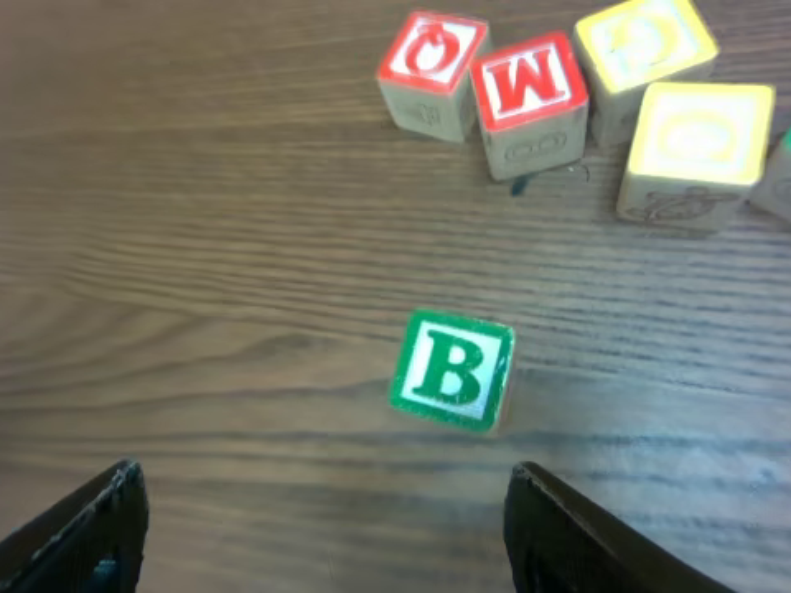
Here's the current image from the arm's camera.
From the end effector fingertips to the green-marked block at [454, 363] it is 7 cm.
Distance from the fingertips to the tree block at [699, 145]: 13 cm.
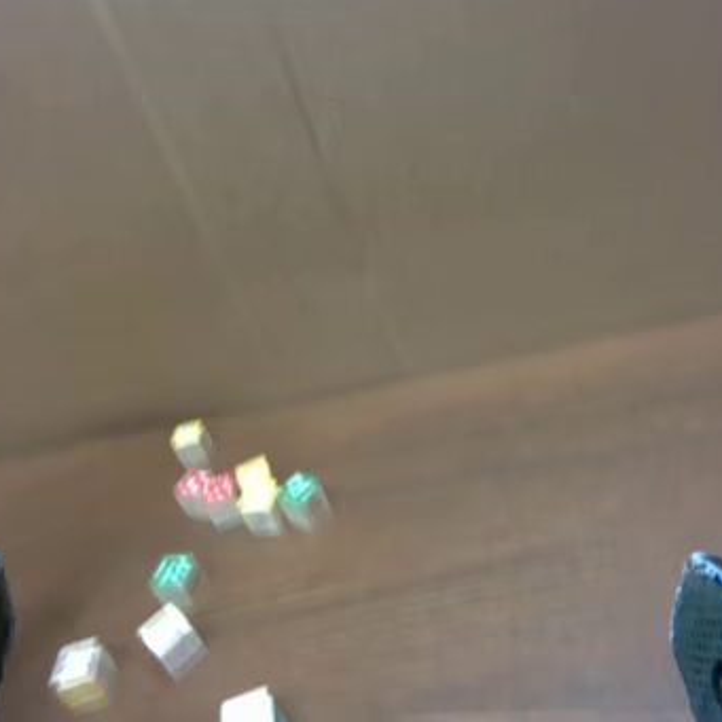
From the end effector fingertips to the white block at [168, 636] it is 45 cm.
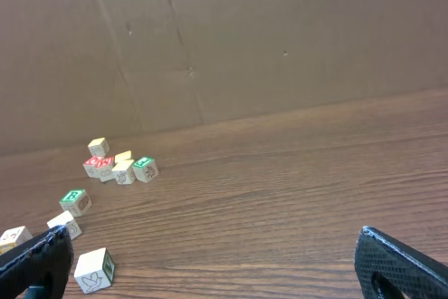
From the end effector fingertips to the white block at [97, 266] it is 27 cm.
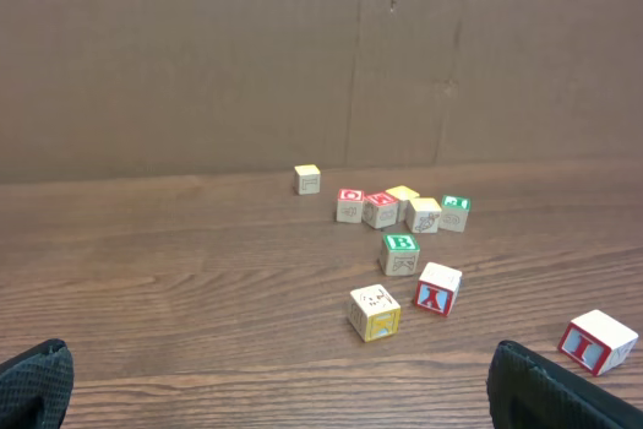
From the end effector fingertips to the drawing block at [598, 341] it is 30 cm.
